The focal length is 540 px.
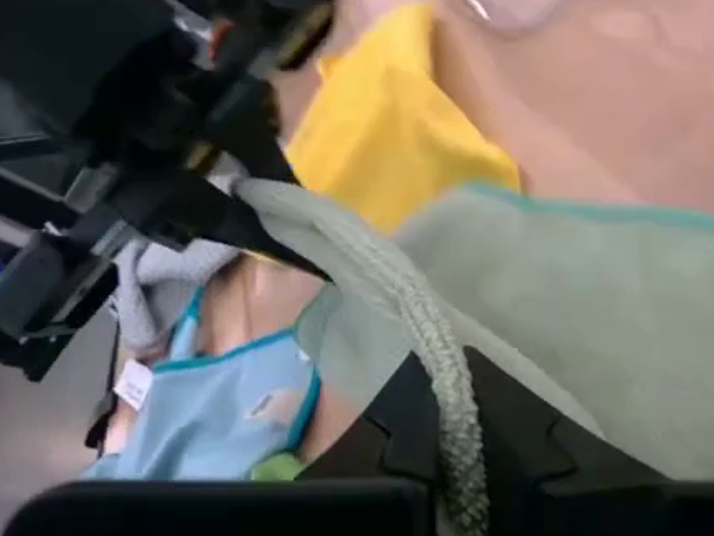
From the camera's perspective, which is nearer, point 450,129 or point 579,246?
point 579,246

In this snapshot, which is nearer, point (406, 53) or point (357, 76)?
point (406, 53)

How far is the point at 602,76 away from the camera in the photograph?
24.6 centimetres

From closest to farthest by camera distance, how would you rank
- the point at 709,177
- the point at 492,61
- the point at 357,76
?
the point at 709,177 < the point at 492,61 < the point at 357,76

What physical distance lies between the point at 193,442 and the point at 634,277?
0.294 metres

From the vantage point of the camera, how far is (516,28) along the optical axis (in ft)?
1.026

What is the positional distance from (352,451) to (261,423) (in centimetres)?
26.0

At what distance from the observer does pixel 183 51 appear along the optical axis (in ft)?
0.651

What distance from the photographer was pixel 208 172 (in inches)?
8.89

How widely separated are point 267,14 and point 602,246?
0.511ft

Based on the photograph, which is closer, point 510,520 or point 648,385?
point 510,520

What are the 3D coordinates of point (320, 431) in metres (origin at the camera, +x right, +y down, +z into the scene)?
(-0.019, 0.088, 0.287)

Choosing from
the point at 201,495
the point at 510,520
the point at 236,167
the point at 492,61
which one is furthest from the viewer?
the point at 492,61

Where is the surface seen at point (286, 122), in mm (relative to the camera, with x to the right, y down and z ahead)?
(-70, -144, 538)

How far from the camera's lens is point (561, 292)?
0.193 meters

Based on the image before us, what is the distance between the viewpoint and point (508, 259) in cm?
21.7

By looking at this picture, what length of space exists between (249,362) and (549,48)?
0.269 metres

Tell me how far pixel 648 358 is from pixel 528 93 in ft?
0.562

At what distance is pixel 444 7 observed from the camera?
39.3 cm

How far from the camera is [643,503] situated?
0.118 ft

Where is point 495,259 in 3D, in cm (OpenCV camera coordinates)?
(5.8, -0.3, 22.1)

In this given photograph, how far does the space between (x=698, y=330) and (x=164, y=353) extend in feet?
1.487

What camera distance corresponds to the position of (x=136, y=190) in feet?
0.677
